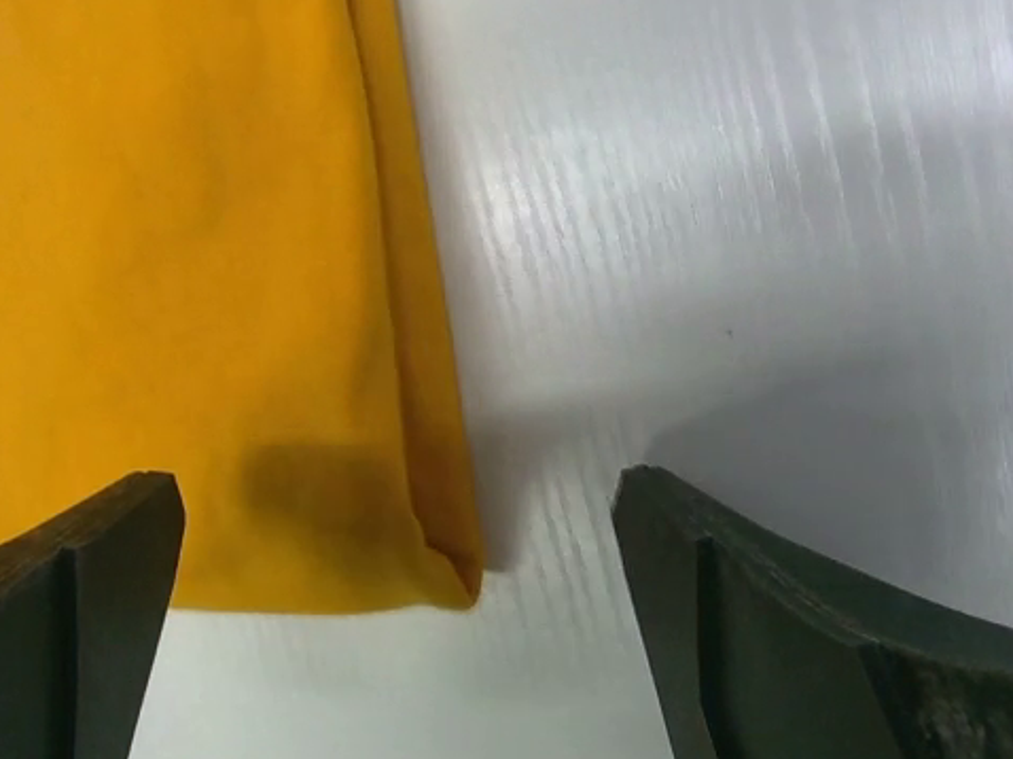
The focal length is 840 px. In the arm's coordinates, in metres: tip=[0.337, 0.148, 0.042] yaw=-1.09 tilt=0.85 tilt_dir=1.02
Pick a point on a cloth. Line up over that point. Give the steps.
Cloth: pixel (85, 145)
Spot straight below the gripper: (458, 463)
Error right in the image ≈ -0.099 m
Error up in the image ≈ 0.068 m
Image right, in the arm's axes = (cos(yaw), sin(yaw)) = (cos(-1.09), sin(-1.09)) = (0.462, -0.887)
Image up, in the arm's axes = (-sin(yaw), cos(yaw)) = (0.887, 0.462)
Move = error right * image right + error up * image up = -0.099 * (0.462, -0.887) + 0.068 * (0.887, 0.462) = (0.015, 0.119) m
New position = tip + move = (0.337, 0.148) + (0.015, 0.119) = (0.352, 0.267) m
Distance to move = sqrt(0.015^2 + 0.119^2) = 0.120 m
Lined up already (within 0.02 m)? 0.120 >= 0.02, so no
